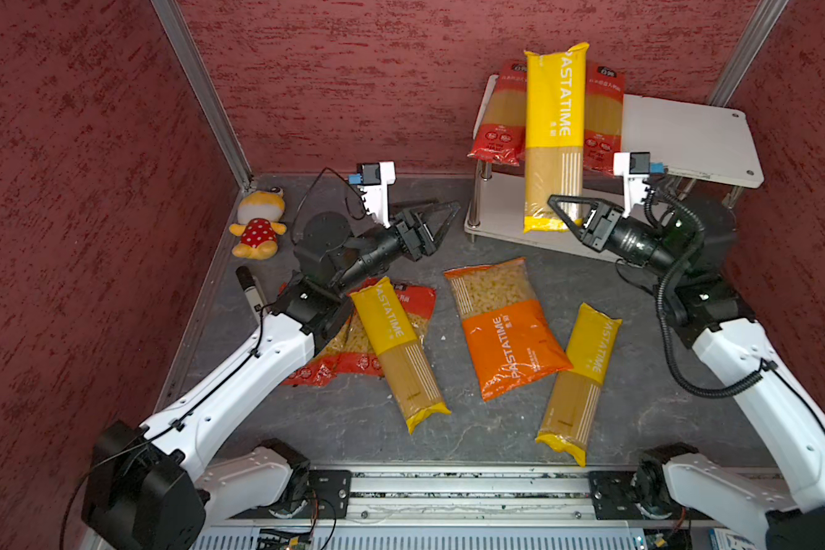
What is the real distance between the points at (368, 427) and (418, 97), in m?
0.716
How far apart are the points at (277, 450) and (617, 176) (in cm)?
63.3
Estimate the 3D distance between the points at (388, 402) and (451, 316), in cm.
22.0
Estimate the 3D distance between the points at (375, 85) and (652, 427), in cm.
90.7
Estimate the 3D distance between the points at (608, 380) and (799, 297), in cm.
38.2
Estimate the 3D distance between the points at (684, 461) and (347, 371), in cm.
58.9
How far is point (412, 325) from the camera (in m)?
0.919
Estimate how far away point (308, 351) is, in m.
0.537
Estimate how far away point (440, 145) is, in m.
1.175
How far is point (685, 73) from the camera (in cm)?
102.3
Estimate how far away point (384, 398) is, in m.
0.858
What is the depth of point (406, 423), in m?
0.796
